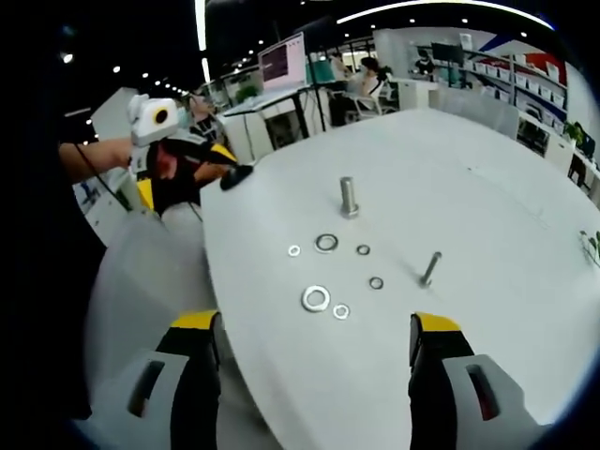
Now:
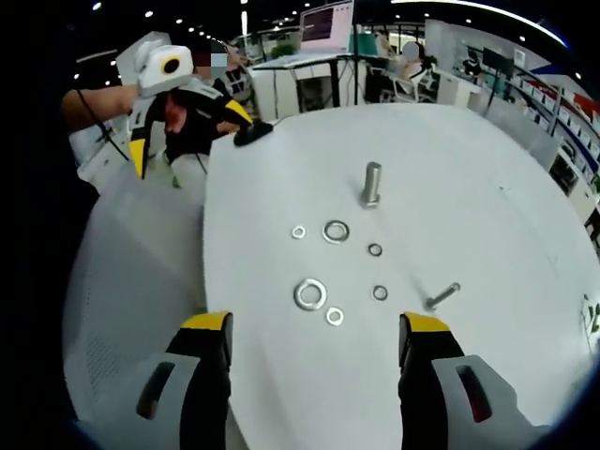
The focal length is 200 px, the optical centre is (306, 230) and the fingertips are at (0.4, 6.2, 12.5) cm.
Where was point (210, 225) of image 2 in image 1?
[215, 262]
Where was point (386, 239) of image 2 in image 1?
[372, 239]
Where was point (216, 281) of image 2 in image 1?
[230, 308]
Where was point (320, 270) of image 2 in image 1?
[319, 277]
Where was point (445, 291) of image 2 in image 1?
[430, 262]
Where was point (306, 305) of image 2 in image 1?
[313, 308]
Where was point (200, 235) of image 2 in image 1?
[206, 274]
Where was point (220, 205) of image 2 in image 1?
[220, 243]
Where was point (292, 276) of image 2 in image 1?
[296, 287]
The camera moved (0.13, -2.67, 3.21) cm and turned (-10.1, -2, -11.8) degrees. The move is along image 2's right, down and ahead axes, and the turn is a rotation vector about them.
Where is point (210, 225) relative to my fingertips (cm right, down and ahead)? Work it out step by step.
Same point in image 1: (215, 262)
Lens distortion: too large to triangulate
Depth ≈ 28.3 cm
Right of the camera ≈ -14.8 cm
Down from the camera ≈ -0.7 cm
Offset = (right, down, depth) - fingertips = (-14.8, -0.7, 28.3) - (0.4, 6.2, 12.5) = (-15.2, -6.9, 15.8) cm
Would closing now pinch that exact spot? no
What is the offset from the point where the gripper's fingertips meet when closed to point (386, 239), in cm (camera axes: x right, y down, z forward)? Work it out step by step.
Same point in image 1: (372, 239)
Lens distortion: small
Corrected for the turn = (372, 239) rotated by (10.1, 2, 11.8) degrees = (380, 218)
Disparity in y = 218 - 239 = -21 px
Pixels from centre = 218 - 230 = -12 px
Depth = (focal length · move down - pixels from centre · move ahead) / disparity = (200 · (-2.67) - (-12) · 3.21) / (-21) = (-534 - (-38.52)) / (-21) = -495.48 / (-21) = 23.6 cm
Right of the camera ≈ 10.1 cm
Down from the camera ≈ 1.2 cm
Offset = (right, down, depth) - fingertips = (10.1, 1.2, 23.6) - (0.4, 6.2, 12.5) = (9.7, -5.0, 11.1) cm
Would closing now pinch that exact spot? no
